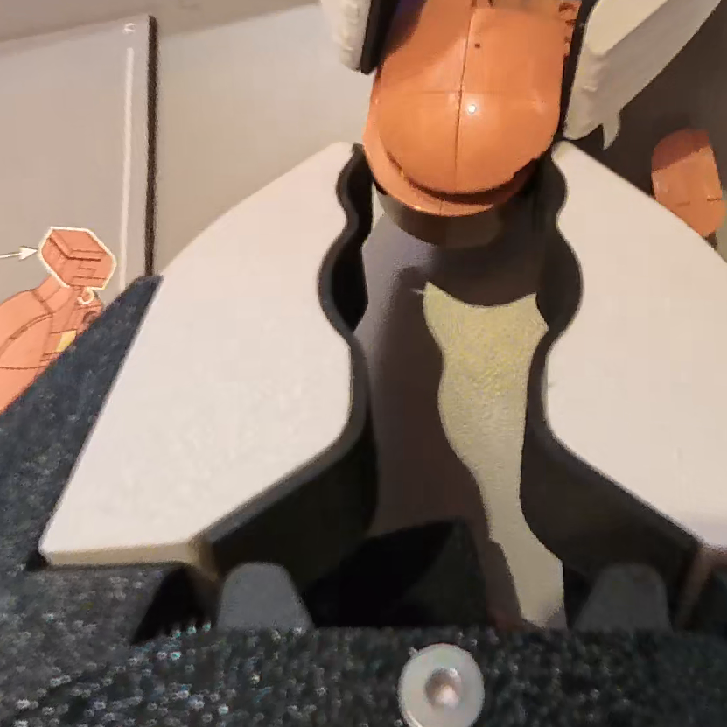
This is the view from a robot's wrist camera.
How far does the camera sit from pixel <63, 657> (millimeters)? Digits only.

64

Compute the depth of the orange brick-built model at <468, 98> in camera coordinates. (in millimeters) Digits only.

108

is pixel <675, 6> further away than 200 mm from cam
Return a boolean.

False

Which is farther out, pixel <408, 410> or pixel <183, 644>?

pixel <408, 410>

How much further from the camera does pixel <210, 31> appear to be than pixel <146, 287> (millimeters)? Digits only.

85

